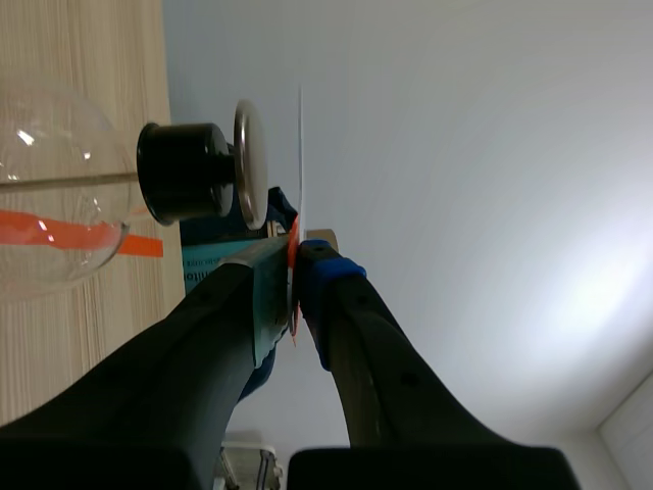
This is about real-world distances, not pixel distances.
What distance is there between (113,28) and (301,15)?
0.497 meters

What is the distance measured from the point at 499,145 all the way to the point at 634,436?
1864 mm

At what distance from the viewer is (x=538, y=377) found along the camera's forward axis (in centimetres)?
176.4

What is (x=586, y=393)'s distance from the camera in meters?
1.888

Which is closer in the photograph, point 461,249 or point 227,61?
point 227,61

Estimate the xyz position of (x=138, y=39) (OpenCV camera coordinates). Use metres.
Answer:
(-0.216, -0.226, 0.438)

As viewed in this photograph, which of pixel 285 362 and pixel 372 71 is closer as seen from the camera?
pixel 372 71

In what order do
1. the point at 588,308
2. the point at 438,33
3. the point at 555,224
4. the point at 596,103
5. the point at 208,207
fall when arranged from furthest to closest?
the point at 588,308, the point at 555,224, the point at 596,103, the point at 438,33, the point at 208,207

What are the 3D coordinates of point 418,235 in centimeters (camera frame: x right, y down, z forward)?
(25.3, -2.2, 117.6)

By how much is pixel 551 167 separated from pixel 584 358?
3.477ft

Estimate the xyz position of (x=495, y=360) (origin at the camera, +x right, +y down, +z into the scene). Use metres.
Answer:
(0.679, 0.493, 1.657)

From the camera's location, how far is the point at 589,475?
2094mm

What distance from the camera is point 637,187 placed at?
1.102 m

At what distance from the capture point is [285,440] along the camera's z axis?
199.5 centimetres

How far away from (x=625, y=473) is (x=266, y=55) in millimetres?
2592

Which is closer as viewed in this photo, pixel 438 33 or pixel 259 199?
pixel 259 199

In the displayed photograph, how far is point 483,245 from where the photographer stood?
47.93 inches

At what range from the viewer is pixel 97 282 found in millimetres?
306

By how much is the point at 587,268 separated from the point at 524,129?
62.0cm

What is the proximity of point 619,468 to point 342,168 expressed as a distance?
2.288 m

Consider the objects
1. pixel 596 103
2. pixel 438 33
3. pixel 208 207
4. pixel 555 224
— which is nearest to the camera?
pixel 208 207

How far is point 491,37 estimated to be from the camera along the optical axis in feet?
2.731

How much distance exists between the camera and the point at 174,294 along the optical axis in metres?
0.467
